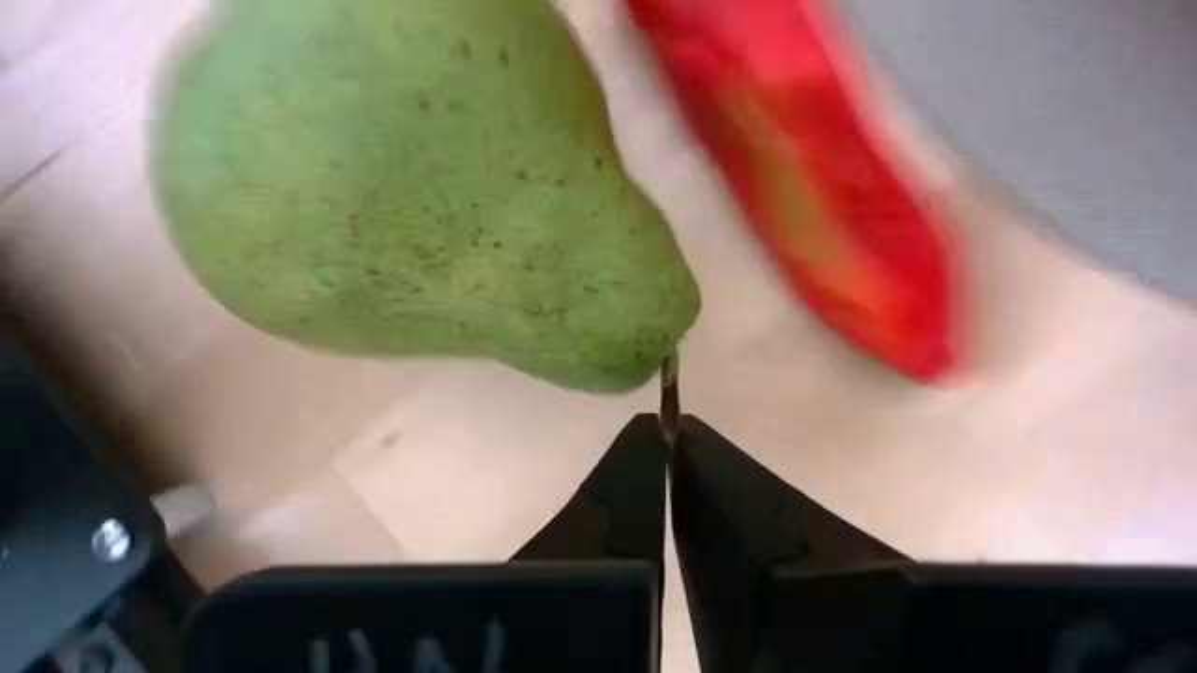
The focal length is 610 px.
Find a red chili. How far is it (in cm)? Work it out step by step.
Pixel: (805, 169)
Opposite edges: (743, 211), (878, 138)
Size in pixels = √((878 - 743)² + (211 - 138)²) = 153 px
Real size ≈ 3.6 cm
Depth = focal length · real size / size in pixels = 610 · 3.6 / 153 = 14.4 cm
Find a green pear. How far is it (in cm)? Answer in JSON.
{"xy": [412, 180], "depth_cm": 10.9}
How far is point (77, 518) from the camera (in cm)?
16.0
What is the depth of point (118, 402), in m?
0.179
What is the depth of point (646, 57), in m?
0.153
